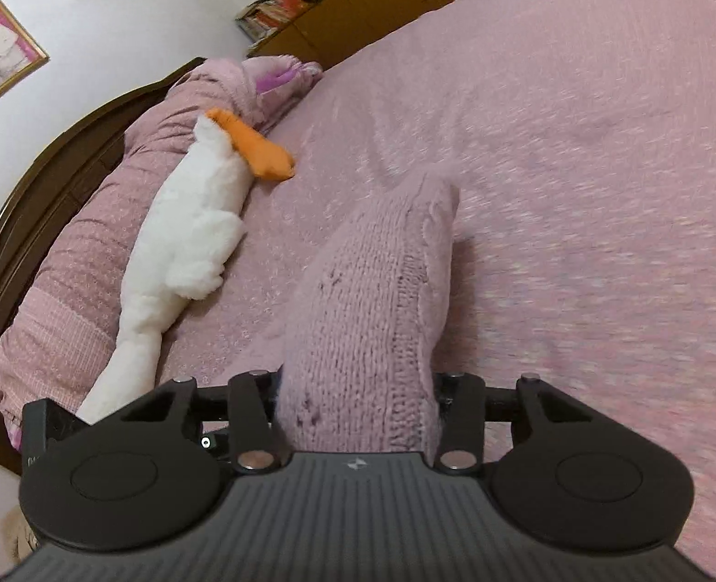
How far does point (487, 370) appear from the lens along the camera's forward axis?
225 millimetres

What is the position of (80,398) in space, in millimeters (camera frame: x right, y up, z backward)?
(-555, -225, -493)

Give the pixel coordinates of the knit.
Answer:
(378, 288)

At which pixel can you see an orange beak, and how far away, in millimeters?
(261, 153), 697 millimeters

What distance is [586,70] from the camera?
0.31m

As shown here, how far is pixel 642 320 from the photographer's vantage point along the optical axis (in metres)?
0.17

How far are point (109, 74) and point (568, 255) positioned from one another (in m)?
1.97

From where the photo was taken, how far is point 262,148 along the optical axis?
0.70 meters

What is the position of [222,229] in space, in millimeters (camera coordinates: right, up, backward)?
(-255, 114, -602)

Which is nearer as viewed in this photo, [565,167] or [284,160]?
[565,167]

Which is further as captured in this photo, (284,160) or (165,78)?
(165,78)

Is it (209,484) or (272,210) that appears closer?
(209,484)

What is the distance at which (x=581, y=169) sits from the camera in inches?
10.04

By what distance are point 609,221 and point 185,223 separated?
26.05 inches

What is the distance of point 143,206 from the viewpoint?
71.2 centimetres

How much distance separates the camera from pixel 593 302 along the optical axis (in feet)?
0.65

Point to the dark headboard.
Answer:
(52, 159)

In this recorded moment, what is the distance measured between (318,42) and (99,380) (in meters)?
2.30

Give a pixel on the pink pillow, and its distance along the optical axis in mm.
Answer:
[84, 246], 594 mm

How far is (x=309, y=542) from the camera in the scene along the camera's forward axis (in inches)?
1.54

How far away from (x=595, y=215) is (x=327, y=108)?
81.8cm
